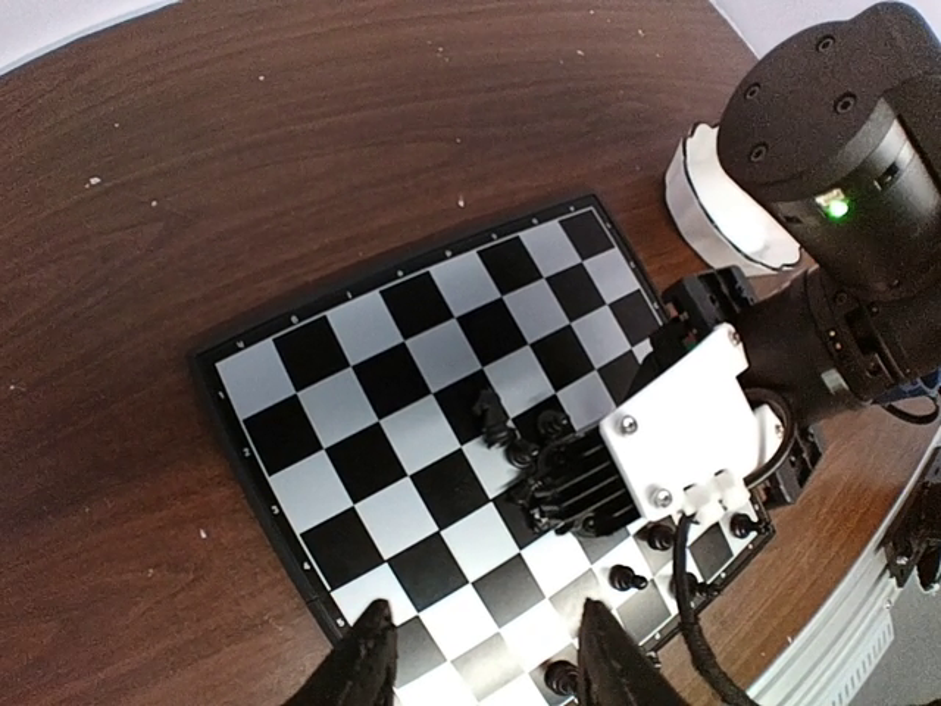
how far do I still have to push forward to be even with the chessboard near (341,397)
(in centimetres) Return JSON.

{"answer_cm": 15.3}

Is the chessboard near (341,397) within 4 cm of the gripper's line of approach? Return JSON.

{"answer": false}

